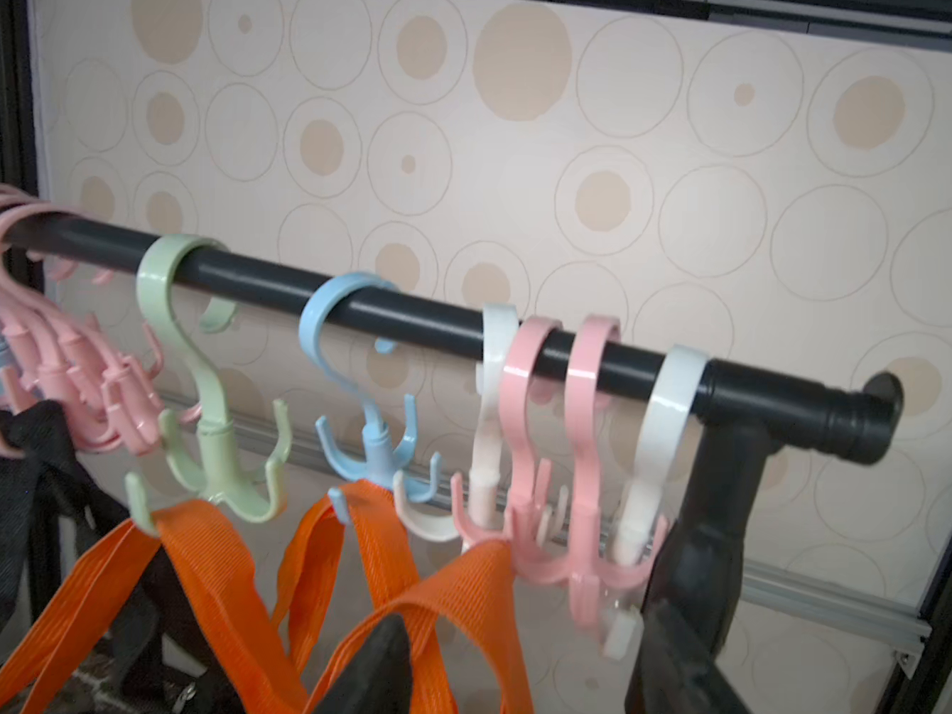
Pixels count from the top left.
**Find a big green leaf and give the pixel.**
no big green leaf in this image

**How far to go forward till I'm level with the pink hook near (529, 529)?**
approx. 8.1 cm

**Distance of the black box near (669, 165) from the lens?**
not in frame

